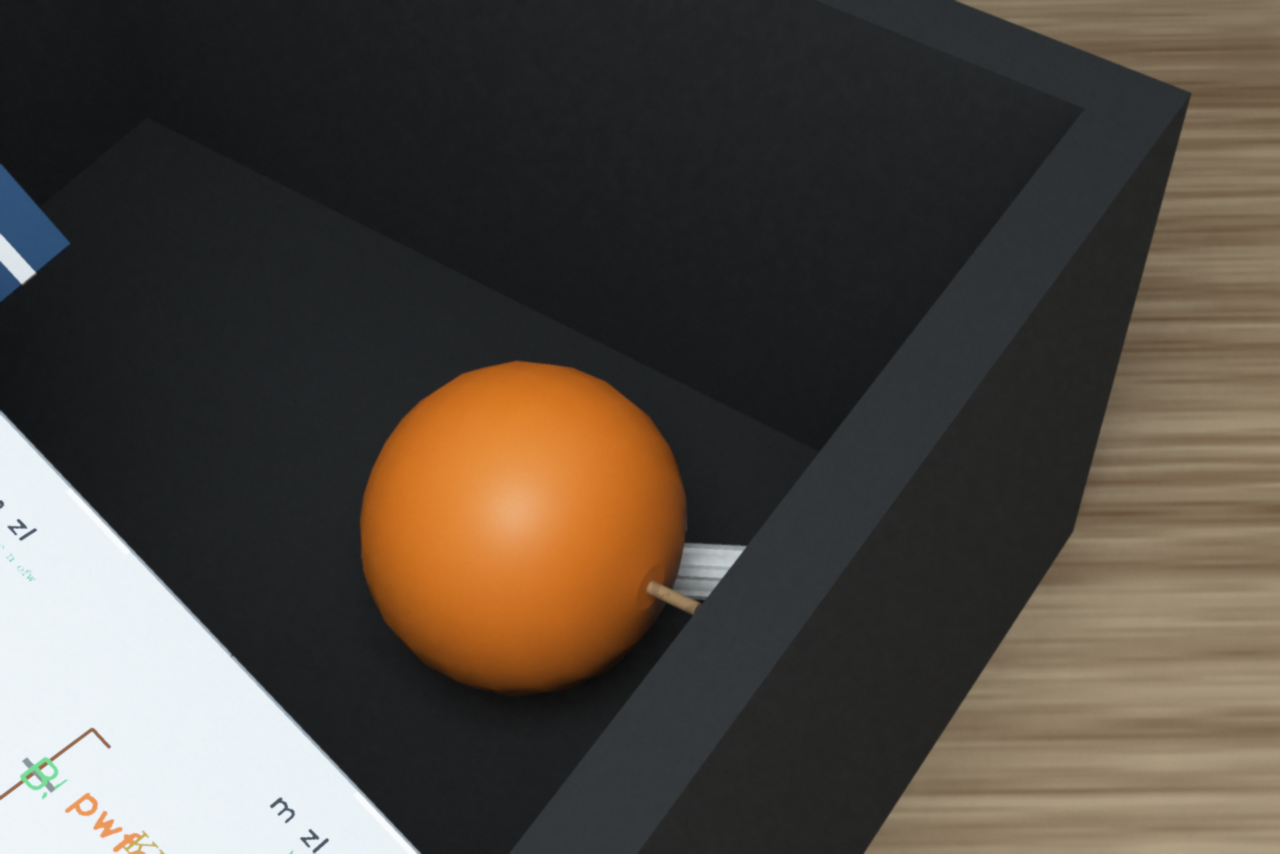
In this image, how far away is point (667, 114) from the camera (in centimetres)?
37.4

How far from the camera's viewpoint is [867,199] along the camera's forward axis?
358 millimetres

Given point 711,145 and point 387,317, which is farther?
point 387,317

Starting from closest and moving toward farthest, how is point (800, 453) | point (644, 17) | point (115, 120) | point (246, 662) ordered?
1. point (644, 17)
2. point (246, 662)
3. point (800, 453)
4. point (115, 120)

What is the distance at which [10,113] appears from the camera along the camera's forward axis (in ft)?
1.47

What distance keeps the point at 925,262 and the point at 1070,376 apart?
4.0 centimetres

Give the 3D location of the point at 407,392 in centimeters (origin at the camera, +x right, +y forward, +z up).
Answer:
(-5.1, 43.2, 0.8)

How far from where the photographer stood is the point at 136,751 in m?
0.22

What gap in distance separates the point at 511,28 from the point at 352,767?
14.6cm

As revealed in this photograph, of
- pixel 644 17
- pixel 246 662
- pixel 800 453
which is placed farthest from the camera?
pixel 800 453

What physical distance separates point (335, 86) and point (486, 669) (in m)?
0.15

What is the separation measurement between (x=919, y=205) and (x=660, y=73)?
56mm

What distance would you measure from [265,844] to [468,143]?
22.4 centimetres

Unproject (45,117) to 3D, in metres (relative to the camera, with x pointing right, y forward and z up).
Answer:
(-0.138, 0.458, 0.072)

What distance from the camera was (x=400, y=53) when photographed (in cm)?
41.0

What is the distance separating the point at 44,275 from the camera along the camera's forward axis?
1.494 feet

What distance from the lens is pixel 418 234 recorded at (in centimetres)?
45.3

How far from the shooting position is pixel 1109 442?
42.5 centimetres

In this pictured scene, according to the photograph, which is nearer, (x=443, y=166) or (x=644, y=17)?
(x=644, y=17)

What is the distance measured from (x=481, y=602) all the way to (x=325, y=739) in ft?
0.20

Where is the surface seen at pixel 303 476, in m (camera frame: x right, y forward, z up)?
(-0.071, 0.417, -0.011)

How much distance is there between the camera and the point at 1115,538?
40.9cm
